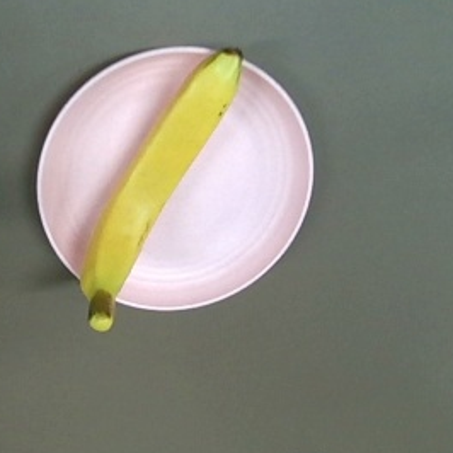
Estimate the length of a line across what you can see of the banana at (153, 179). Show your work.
Physical size ≈ 18.4 cm
Edges: (89, 300), (223, 50)
Apparent size = √((223 − 89)² + (300 − 50)²) = 284 px
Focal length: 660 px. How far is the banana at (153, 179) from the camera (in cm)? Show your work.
Depth = focal length × physical size / apparent size = 660 × 18.4 / 284 = 42.8 cm
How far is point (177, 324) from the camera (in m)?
0.54
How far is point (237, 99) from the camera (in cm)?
45.8
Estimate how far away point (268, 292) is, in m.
0.54
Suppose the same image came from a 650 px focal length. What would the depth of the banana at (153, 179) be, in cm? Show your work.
Depth = focal length × physical size / apparent size = 650 × 18.4 / 284 = 42.1 cm
